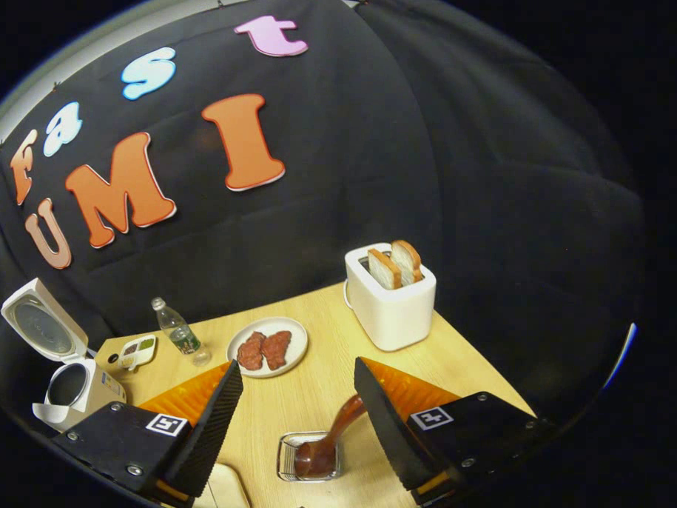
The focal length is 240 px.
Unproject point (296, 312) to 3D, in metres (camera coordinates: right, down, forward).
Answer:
(-0.113, 0.184, 0.636)

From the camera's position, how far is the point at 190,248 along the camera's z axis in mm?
599

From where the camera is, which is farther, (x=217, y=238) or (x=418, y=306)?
(x=217, y=238)

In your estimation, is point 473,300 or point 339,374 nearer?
point 339,374

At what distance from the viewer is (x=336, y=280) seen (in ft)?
2.624

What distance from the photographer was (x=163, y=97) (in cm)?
38.9

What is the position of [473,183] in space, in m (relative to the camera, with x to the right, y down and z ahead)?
(0.410, -0.232, 0.599)

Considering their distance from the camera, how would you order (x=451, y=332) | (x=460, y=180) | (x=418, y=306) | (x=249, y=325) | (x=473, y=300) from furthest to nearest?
(x=473, y=300) > (x=460, y=180) > (x=249, y=325) > (x=451, y=332) > (x=418, y=306)

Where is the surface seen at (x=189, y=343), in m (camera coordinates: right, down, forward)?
(-0.333, 0.237, 0.434)

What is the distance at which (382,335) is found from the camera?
16.23 inches

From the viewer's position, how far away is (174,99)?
0.409 metres

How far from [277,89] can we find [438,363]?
0.842 metres

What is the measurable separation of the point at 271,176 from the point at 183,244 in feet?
1.122

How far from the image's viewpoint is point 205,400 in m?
0.081

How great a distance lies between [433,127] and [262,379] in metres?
0.908

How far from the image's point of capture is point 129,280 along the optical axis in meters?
0.557

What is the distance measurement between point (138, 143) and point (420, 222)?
0.946m

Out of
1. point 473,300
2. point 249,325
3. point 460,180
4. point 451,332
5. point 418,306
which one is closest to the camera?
point 418,306

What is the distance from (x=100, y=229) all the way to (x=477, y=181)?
45.49 inches

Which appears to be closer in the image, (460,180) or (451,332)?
(451,332)

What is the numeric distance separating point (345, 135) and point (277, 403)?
768 mm

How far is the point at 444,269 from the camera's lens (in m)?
0.853

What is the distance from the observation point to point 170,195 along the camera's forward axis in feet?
1.708
